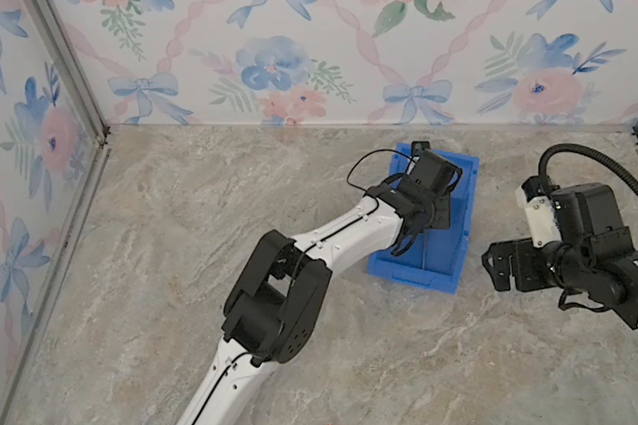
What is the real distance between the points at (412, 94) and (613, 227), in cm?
64.1
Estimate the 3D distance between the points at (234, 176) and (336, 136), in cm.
23.2
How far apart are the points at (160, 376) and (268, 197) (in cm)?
38.0
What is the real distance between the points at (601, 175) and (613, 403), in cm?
46.5
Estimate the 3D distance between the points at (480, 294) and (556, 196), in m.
0.369
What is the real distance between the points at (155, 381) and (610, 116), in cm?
105.1
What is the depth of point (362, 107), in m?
1.224
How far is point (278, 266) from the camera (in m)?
0.680
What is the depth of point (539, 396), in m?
0.876
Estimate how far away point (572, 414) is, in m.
0.861
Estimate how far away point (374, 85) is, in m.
1.180
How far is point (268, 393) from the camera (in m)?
0.877
